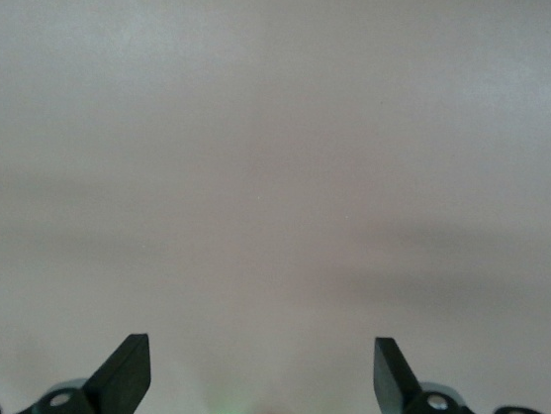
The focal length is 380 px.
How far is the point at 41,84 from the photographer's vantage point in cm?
55.6

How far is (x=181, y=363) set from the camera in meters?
0.644

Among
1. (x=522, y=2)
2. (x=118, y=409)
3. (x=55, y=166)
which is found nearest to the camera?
(x=118, y=409)

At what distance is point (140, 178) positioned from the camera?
57.8 cm

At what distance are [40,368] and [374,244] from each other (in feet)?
1.963

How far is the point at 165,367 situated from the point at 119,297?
0.143 m

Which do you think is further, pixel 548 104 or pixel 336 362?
pixel 336 362

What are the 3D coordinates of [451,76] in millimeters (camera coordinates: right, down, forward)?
(245, -181, 519)

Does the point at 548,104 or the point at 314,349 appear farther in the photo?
the point at 314,349

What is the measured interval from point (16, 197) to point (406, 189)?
590 mm

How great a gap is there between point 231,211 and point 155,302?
0.198m

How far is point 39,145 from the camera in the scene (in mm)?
576

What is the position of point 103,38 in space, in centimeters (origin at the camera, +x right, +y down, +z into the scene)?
(-23.9, -23.5, 53.7)

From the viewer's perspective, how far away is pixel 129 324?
63.3 centimetres

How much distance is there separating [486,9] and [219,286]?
1.807 feet

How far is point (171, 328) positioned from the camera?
2.067ft

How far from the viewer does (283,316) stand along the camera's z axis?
2.012 ft

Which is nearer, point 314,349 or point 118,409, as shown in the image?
point 118,409

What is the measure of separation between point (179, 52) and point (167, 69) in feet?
0.094

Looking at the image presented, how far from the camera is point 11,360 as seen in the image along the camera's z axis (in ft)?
2.167

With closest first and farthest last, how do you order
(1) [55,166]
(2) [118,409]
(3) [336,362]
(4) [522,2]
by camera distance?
(2) [118,409]
(4) [522,2]
(1) [55,166]
(3) [336,362]

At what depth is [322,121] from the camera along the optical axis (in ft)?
1.781

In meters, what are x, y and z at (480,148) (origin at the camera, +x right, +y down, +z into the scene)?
(0.295, -0.085, 0.537)
